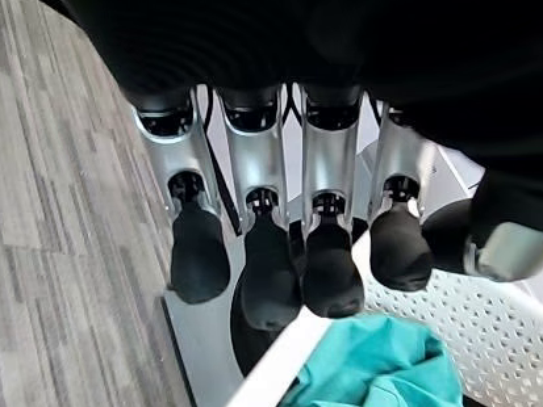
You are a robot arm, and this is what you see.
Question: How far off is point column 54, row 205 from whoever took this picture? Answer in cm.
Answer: Point column 54, row 205 sits about 104.6 cm away.

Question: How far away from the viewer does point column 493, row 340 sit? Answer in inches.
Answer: Depth: 12.3 in.

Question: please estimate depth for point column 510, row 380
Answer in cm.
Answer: The camera is 31.3 cm from point column 510, row 380.

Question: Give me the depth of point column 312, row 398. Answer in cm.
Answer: Maybe 28.3 cm.

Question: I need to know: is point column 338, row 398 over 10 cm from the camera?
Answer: Yes.

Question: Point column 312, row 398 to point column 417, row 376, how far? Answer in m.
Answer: I'd say 0.096 m.

